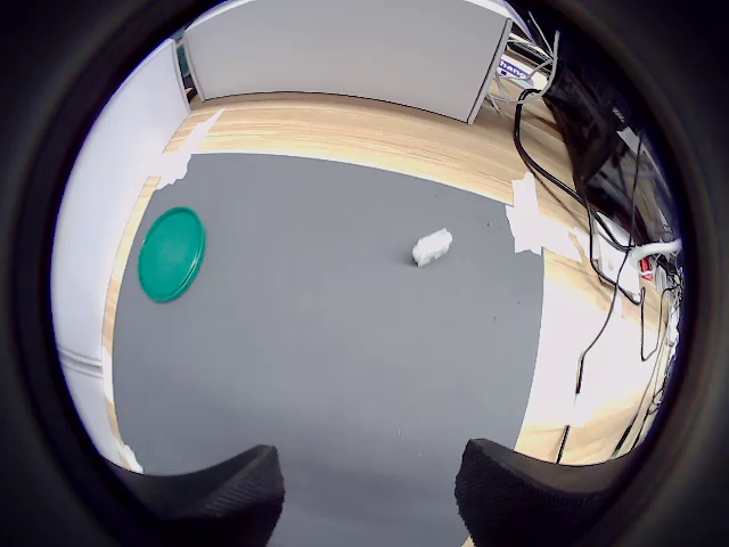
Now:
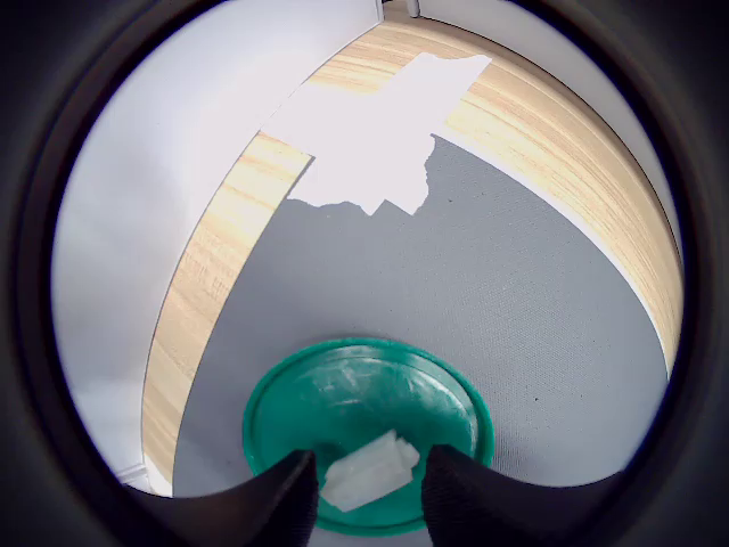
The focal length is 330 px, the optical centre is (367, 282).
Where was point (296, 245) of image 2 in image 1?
[156, 201]
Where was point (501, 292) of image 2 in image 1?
[204, 186]
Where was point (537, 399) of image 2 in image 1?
[221, 212]
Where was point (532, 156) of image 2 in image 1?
[223, 142]
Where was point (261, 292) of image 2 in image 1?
[147, 218]
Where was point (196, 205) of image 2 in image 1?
[131, 203]
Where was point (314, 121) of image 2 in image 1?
[162, 166]
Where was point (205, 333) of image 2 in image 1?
[132, 240]
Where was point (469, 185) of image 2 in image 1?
[198, 164]
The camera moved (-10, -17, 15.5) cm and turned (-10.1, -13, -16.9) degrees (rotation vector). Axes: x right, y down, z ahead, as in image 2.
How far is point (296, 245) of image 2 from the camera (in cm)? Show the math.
Match in image 1: (156, 201)
Lens distortion: too large to triangulate
Depth by eye ≈ 10.7 cm
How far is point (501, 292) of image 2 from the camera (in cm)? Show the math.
Match in image 1: (204, 186)
Lens distortion: too large to triangulate
Depth by eye ≈ 9.6 cm
